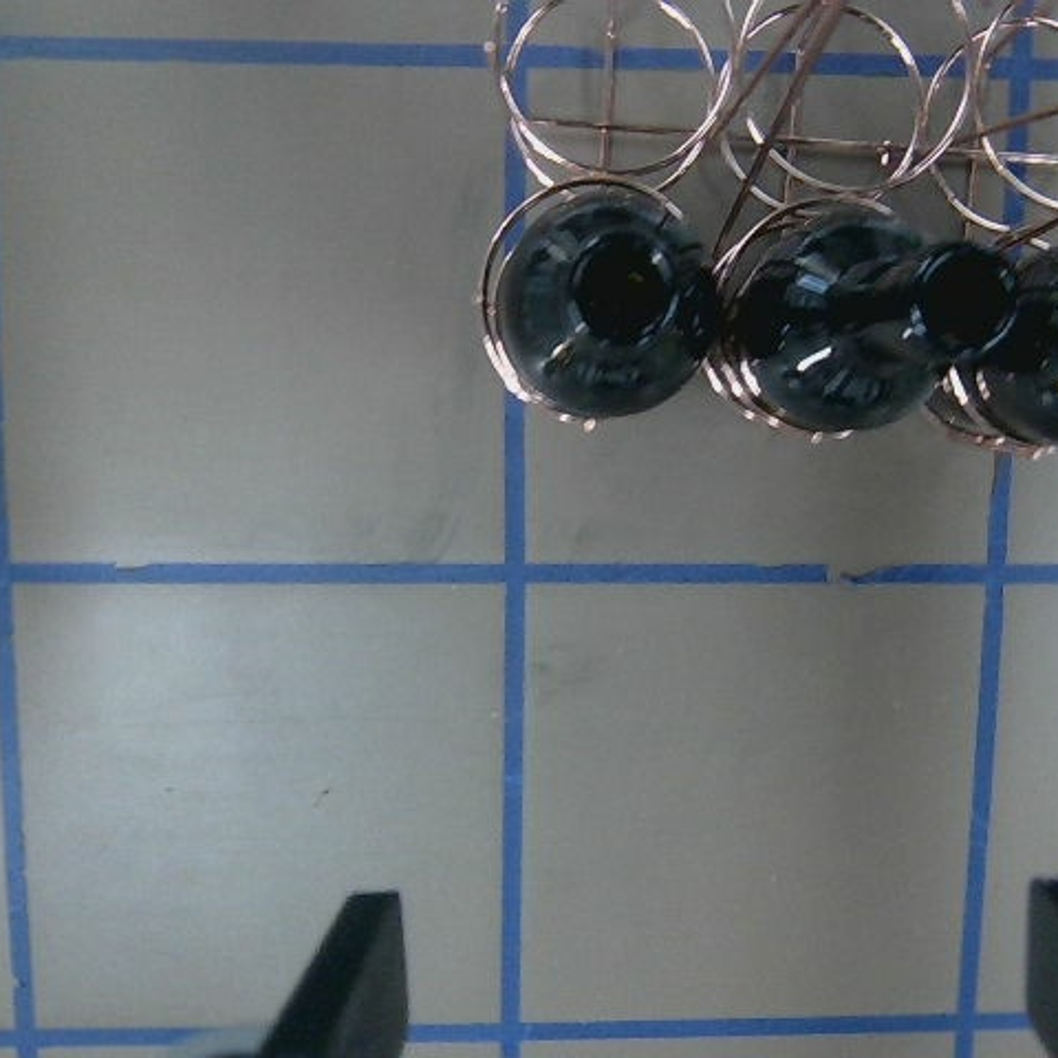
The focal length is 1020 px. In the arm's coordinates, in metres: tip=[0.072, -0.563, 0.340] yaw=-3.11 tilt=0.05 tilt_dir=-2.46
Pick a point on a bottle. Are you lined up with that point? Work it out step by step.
Bottle: pixel (845, 325)
Where the gripper would land: (633, 604)
Offset right in the picture ≈ 0.057 m
Offset up in the picture ≈ 0.108 m
Picture right, in the arm's axes = (cos(yaw), sin(yaw)) = (cos(-3.11), sin(-3.11)) = (-1.000, -0.032)
Picture up, in the arm's axes = (-sin(yaw), cos(yaw)) = (0.032, -1.000)
Move = offset right * picture right + offset up * picture up = 0.057 * (-1.000, -0.032) + 0.108 * (0.032, -1.000) = (-0.054, -0.110) m
Goal = tip + move = (0.072, -0.563) + (-0.054, -0.110) = (0.018, -0.673) m
Length of the move = sqrt((-0.054)^2 + (-0.110)^2) = 0.123 m
Lined up (within 0.02 m)? 0.123 >= 0.02, so no
